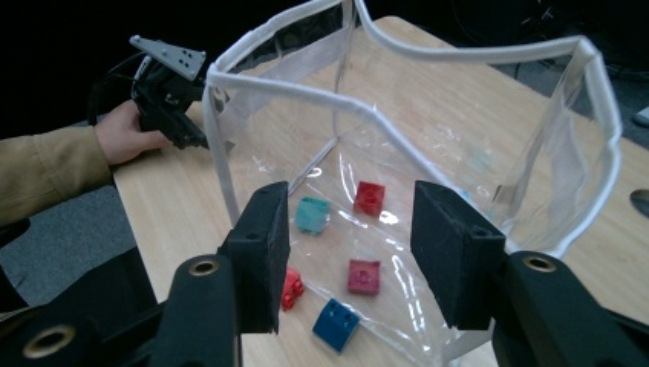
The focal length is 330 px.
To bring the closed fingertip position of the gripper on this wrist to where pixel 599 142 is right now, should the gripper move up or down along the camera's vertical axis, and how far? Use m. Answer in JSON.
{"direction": "up", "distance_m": 0.031}

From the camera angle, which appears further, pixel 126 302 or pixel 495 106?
pixel 495 106

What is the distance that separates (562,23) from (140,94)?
2.12m

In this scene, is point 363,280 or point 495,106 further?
point 495,106

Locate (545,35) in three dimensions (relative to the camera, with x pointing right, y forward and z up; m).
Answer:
(1.147, 1.699, 0.768)

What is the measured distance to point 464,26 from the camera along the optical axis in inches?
64.45

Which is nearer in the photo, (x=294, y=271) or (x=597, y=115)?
(x=597, y=115)

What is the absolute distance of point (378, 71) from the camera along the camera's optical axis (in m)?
0.57

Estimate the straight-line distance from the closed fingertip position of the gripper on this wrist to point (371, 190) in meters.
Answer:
0.28

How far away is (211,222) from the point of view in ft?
1.29

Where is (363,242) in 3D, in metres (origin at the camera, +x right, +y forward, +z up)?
(0.044, 0.367, -0.064)

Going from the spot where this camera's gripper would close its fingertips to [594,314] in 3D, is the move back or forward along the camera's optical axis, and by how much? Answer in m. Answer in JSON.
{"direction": "back", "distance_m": 0.058}

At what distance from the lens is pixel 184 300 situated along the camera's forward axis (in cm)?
5.7

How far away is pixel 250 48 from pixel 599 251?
0.40 m

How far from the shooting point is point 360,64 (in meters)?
0.58

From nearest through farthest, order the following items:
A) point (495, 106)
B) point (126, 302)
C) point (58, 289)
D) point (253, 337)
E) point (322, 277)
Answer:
point (253, 337), point (322, 277), point (126, 302), point (495, 106), point (58, 289)

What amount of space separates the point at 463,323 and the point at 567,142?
0.683 feet

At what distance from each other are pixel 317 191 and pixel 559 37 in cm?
203.7

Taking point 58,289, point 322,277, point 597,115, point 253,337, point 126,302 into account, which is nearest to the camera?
point 597,115

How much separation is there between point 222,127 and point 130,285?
11.66 inches

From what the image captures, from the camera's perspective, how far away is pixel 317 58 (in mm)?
326

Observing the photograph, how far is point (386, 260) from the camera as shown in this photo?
35.2 cm

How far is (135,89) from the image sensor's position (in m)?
0.40

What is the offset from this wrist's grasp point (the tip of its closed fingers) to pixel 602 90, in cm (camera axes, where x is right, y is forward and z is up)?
(15.2, 7.8, 6.2)

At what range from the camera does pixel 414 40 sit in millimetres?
627

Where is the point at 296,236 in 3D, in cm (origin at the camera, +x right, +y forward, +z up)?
(-3.1, 37.5, -5.8)

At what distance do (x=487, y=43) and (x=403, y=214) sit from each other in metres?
1.61
